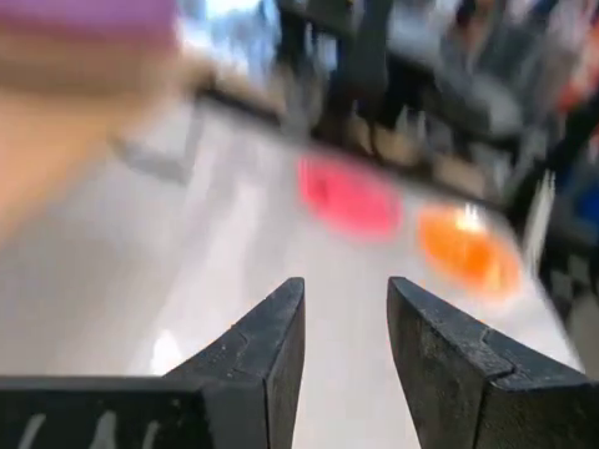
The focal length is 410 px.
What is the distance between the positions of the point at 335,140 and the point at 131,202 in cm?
38.8

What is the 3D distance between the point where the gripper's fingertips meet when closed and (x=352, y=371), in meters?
0.273

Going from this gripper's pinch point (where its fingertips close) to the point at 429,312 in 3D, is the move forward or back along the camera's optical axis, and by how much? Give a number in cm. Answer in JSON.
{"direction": "back", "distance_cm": 2.9}

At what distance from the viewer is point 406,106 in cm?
103.9

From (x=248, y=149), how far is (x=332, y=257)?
217 mm

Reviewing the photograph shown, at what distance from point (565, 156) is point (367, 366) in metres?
0.536

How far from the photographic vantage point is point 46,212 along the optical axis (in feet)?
1.203

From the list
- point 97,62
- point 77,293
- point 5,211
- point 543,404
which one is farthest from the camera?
point 77,293

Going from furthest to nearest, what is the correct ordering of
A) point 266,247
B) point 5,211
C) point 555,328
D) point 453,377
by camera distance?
point 555,328
point 266,247
point 5,211
point 453,377

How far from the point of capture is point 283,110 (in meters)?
0.705

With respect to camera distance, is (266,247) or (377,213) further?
(377,213)

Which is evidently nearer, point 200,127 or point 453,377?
point 453,377

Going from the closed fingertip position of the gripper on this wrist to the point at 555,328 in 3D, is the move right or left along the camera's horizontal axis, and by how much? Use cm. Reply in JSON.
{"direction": "right", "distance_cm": 33.4}

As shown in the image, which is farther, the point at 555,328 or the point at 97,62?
the point at 555,328

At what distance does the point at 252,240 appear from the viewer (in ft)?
1.452

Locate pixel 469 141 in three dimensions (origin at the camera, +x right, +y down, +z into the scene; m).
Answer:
(0.297, -0.145, 0.696)

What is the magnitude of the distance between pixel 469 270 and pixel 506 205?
0.247 metres

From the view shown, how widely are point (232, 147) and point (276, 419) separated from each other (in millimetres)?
531

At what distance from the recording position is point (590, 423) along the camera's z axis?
3.8cm

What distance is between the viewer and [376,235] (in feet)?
1.774

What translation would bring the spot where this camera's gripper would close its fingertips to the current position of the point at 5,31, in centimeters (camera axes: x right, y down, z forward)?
(-16.8, -12.2, 10.7)

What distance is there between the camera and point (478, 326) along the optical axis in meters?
0.073

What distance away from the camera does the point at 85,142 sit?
225mm

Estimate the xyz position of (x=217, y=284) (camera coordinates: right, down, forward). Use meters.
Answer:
(-0.076, 0.056, 0.376)

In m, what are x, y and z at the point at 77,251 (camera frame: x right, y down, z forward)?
(-0.189, 0.023, 0.348)

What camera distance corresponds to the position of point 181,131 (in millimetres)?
554
